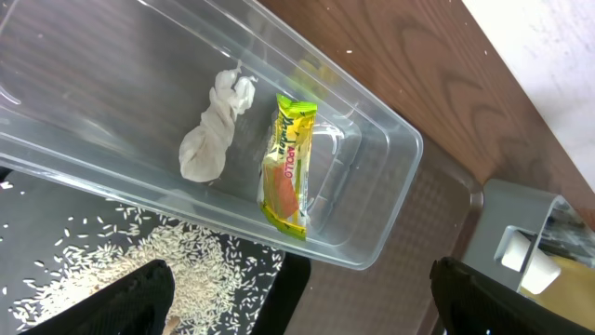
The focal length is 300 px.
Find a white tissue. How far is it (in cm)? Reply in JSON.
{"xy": [205, 144], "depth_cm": 24.7}
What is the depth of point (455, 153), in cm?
46.5
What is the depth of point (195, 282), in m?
0.290
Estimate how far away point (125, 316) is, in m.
0.074
